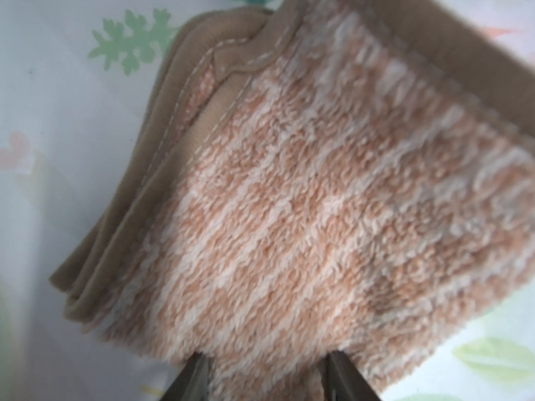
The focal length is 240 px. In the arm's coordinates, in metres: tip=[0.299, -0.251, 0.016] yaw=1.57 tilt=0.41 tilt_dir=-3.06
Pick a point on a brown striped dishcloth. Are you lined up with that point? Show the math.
Brown striped dishcloth: at (321, 116)
Spot straight below the gripper: (270, 346)
Offset right in the picture ≈ 0.017 m
Offset up in the picture ≈ 0.080 m
Picture right, in the arm's axes = (cos(yaw), sin(yaw)) = (cos(1.57), sin(1.57)) = (0.001, 1.000)
Picture up, in the arm's axes = (-sin(yaw), cos(yaw)) = (-1.000, 0.001)
Move = offset right * picture right + offset up * picture up = 0.017 * (0.001, 1.000) + 0.080 * (-1.000, 0.001) = (-0.080, 0.017) m
New position = tip + move = (0.299, -0.251) + (-0.080, 0.017) = (0.219, -0.234) m
Distance to move = sqrt((-0.080)^2 + 0.017^2) = 0.082 m
Lined up (within 0.02 m)? 0.082 >= 0.02, so no
